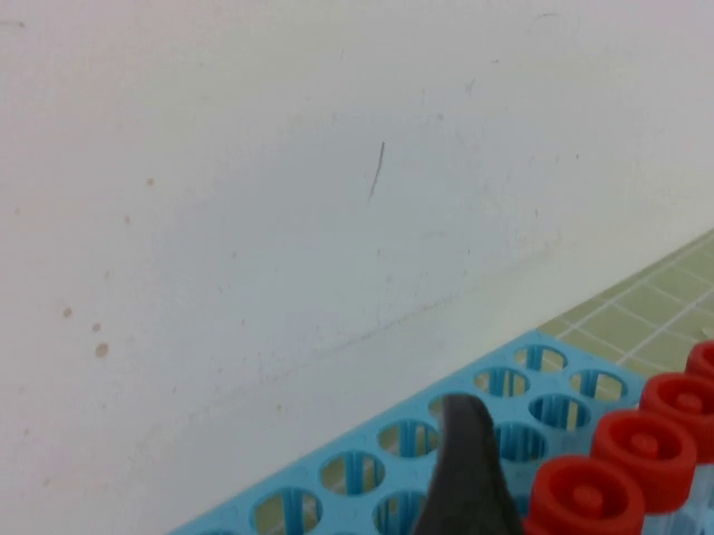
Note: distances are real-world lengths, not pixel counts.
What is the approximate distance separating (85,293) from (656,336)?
35.4 centimetres

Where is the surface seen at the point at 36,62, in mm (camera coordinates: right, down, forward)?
(-95, -62, 201)

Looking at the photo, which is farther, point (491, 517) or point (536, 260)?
point (536, 260)

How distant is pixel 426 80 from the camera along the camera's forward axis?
0.31 meters

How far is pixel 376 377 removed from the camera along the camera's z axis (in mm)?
356

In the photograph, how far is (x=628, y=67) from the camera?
0.41 metres

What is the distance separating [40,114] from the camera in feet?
0.68

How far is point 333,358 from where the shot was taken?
12.98 inches

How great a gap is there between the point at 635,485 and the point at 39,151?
0.669ft

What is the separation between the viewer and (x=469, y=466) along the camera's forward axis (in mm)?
88

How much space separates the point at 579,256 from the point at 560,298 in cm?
3.0

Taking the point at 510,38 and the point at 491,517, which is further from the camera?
the point at 510,38

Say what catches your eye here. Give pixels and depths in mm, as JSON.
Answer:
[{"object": "red caps", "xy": [586, 503], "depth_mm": 194}]

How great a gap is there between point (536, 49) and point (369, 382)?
19.1 cm

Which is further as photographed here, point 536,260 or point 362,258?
point 536,260

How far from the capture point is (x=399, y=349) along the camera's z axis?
36.1 centimetres

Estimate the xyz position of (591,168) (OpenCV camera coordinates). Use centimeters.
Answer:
(14.5, -6.6, 42.6)

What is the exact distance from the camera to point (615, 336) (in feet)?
1.44
